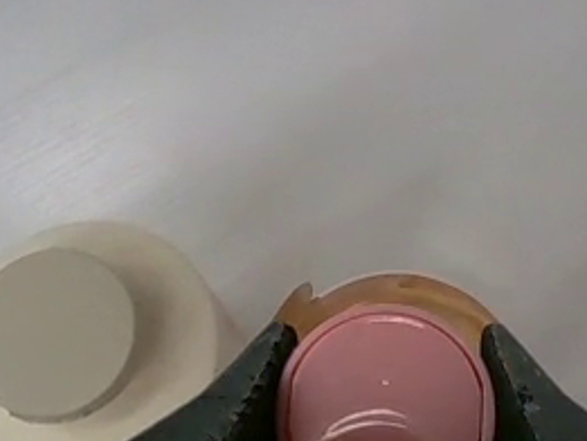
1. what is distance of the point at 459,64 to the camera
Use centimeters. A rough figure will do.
39 cm
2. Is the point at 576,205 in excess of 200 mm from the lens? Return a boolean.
true
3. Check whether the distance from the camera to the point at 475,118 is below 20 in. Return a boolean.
true
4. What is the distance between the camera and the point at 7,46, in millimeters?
411 mm
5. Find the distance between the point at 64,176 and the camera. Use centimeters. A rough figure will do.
39 cm
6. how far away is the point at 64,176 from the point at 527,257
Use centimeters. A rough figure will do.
20 cm
